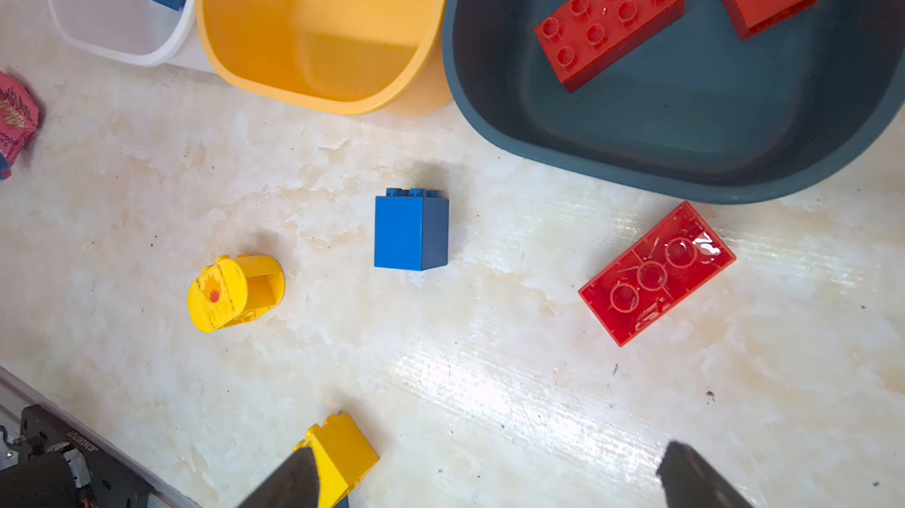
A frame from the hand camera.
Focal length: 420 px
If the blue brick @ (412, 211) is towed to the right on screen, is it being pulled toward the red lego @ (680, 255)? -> yes
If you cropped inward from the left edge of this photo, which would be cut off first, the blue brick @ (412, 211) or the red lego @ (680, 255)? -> the blue brick
